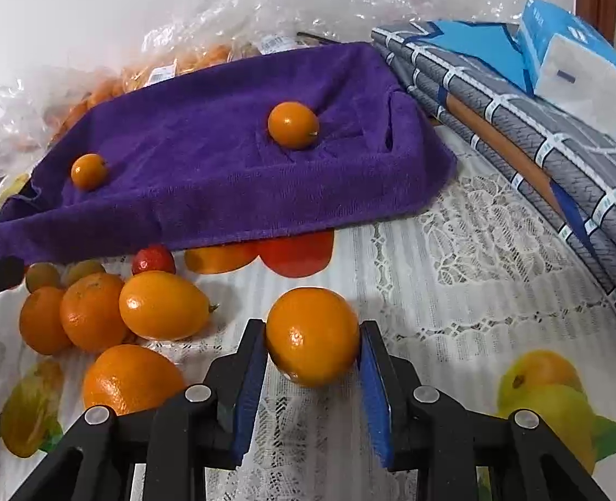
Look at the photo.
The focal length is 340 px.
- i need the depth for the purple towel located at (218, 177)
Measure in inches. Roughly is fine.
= 6
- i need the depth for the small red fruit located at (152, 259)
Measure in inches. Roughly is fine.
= 6
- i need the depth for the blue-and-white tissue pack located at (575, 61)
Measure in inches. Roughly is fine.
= 6
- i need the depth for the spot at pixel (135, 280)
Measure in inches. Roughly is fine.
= 5
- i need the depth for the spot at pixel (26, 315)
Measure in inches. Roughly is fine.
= 5
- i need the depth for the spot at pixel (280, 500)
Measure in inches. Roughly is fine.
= 4
